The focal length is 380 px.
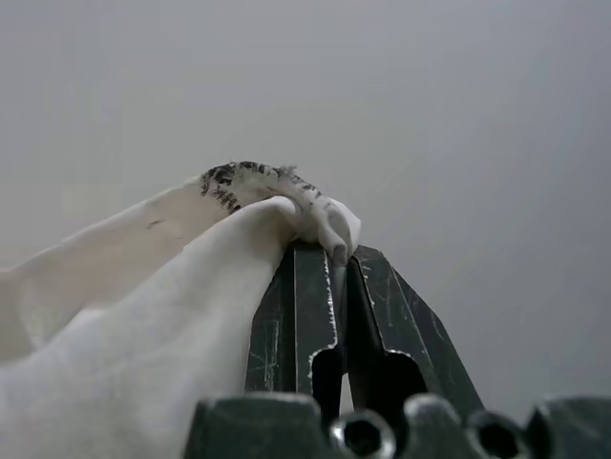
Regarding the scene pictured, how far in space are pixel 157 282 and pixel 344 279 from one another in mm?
40

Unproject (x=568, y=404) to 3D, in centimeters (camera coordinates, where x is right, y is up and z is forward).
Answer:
(3.7, -2.4, 5.2)

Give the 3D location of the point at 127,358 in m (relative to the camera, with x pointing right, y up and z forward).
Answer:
(-0.034, -0.026, 0.074)

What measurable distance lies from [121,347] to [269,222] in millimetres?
39

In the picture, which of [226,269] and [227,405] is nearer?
[227,405]

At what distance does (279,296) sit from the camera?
0.228 ft

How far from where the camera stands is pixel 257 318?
0.217ft

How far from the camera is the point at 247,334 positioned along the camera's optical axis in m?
0.07

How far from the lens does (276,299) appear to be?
6.9 centimetres

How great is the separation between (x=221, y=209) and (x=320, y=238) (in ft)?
0.09

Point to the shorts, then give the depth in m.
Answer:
[143,316], 0.076 m

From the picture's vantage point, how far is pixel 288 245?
3.11 inches

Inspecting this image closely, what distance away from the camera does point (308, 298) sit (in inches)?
2.64

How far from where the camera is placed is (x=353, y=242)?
0.08m

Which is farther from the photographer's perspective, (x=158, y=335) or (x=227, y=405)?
(x=158, y=335)

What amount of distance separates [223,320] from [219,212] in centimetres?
2.8

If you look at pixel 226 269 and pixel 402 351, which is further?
pixel 226 269

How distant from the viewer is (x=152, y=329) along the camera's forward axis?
0.07 metres
